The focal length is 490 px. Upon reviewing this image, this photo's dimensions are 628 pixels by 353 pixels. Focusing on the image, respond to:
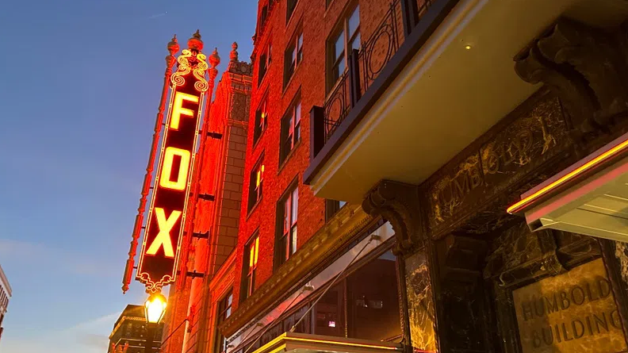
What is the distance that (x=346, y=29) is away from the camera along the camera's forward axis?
449 inches

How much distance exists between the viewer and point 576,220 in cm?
316

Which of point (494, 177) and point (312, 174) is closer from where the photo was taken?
point (494, 177)

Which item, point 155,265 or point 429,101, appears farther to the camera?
point 155,265

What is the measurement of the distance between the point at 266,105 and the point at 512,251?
13.1m

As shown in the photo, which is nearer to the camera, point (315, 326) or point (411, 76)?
point (411, 76)

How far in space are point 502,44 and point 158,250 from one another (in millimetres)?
15156

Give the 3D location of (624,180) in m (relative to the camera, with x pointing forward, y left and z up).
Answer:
(2.74, -1.75, -0.02)

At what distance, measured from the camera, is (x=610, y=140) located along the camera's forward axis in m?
3.98

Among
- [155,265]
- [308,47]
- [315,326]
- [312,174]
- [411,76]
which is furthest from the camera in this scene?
[155,265]

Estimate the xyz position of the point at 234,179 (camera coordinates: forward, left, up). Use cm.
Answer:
(2504, 409, -16)

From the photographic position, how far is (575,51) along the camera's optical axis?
4.09 metres

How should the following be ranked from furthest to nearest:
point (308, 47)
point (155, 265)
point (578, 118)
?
point (155, 265) → point (308, 47) → point (578, 118)

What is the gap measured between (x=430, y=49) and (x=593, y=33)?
1.41 meters

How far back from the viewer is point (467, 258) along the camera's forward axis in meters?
6.36

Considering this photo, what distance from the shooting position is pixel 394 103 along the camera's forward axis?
5.53 metres

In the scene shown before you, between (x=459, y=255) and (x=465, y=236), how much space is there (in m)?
0.26

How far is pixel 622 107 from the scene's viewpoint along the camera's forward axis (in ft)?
12.5

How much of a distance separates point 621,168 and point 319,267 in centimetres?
778

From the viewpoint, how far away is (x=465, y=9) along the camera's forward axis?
14.3ft

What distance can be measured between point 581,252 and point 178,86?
18.4 meters

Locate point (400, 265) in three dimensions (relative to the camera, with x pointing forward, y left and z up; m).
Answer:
(7.11, -1.26, -1.29)

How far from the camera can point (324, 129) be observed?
9002 mm
